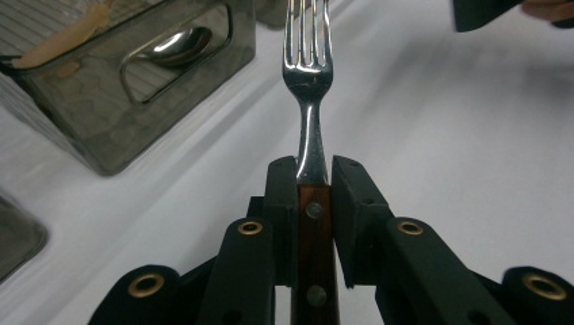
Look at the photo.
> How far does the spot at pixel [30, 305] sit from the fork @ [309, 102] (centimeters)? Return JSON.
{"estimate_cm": 15.5}
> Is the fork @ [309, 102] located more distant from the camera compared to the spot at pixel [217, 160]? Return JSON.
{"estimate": false}
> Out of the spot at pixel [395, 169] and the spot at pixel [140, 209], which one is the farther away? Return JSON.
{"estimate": "spot at pixel [395, 169]"}
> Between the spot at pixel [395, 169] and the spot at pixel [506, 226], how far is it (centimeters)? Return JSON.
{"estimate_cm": 7.1}
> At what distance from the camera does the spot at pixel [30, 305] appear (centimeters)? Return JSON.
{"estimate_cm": 13.3}
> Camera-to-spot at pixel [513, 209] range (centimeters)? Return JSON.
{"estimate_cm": 18.0}
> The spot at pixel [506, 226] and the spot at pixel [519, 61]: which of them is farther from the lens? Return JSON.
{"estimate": "spot at pixel [519, 61]"}
